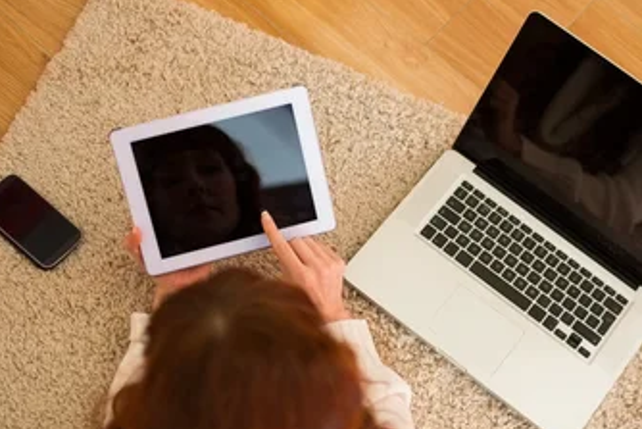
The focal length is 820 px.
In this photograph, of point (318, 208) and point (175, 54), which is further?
point (175, 54)

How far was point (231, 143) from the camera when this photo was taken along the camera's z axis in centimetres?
107

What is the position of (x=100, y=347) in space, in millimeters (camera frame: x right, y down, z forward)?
(-322, 195, 1194)

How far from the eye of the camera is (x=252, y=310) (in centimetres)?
70

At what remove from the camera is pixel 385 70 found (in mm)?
1345

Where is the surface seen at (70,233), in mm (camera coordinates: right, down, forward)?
(-372, 30, 1221)

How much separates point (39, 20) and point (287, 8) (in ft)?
1.32

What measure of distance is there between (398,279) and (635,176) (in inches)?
13.6

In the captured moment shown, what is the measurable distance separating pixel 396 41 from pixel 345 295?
443mm

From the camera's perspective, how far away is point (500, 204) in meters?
1.14

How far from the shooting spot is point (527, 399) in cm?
110

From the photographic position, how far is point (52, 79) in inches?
51.9

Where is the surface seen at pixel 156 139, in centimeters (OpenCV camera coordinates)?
(-21, -10, 107)

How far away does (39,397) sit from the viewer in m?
1.17

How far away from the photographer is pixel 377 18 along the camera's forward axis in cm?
137

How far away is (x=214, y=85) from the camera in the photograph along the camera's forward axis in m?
1.32

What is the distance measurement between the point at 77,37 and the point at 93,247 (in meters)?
0.35

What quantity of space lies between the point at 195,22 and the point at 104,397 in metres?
0.61

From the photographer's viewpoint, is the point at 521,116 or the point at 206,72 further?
the point at 206,72

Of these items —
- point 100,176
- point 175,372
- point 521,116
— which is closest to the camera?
point 175,372

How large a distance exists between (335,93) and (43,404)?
0.65m

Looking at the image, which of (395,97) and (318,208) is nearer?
(318,208)

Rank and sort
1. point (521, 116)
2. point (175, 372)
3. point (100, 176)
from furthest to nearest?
point (100, 176) → point (521, 116) → point (175, 372)
